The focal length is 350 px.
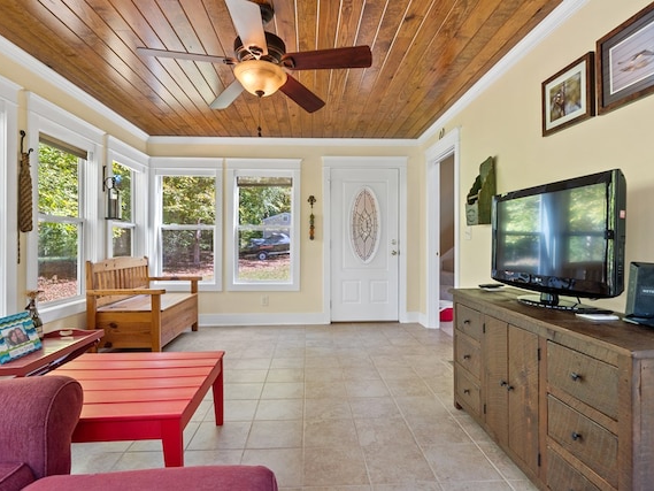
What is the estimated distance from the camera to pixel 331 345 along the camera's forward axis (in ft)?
12.2

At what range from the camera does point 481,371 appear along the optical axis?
6.52ft

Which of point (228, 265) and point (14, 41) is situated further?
point (228, 265)

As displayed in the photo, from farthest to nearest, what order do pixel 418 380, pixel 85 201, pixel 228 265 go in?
pixel 228 265
pixel 85 201
pixel 418 380

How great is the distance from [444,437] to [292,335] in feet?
7.85

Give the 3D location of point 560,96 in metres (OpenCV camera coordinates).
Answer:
(1.36, -0.87, 2.05)

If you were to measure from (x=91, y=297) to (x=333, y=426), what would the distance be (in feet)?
8.09

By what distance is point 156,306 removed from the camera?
319 centimetres

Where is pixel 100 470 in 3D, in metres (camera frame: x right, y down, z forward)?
(-1.11, 1.11, 1.70)

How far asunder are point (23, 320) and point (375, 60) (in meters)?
3.01

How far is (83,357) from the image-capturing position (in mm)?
2151

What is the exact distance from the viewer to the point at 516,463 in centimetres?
166

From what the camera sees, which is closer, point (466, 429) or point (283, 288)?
point (466, 429)

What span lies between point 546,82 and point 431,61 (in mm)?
809

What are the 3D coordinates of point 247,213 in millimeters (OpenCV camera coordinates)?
(-1065, -431, 4663)

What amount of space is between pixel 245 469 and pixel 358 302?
3851 millimetres

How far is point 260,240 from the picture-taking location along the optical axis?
4.69 m

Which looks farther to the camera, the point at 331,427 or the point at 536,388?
the point at 331,427

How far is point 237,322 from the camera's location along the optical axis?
4.59 m

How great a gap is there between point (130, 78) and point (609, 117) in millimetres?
3317

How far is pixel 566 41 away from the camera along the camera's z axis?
2.02m

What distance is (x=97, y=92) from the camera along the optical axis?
10.3ft

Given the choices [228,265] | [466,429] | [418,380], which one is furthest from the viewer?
[228,265]
